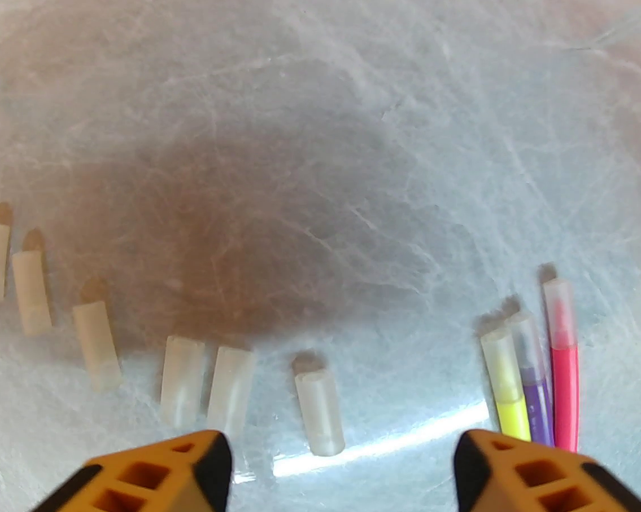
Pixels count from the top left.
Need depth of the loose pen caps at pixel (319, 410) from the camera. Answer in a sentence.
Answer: The estimated depth of the loose pen caps at pixel (319, 410) from the camera is 14.9 cm.
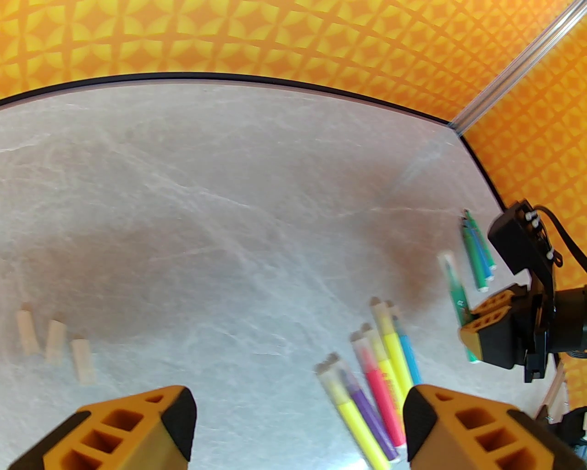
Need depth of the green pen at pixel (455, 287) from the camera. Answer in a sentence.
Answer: The estimated depth of the green pen at pixel (455, 287) from the camera is 26.6 cm.
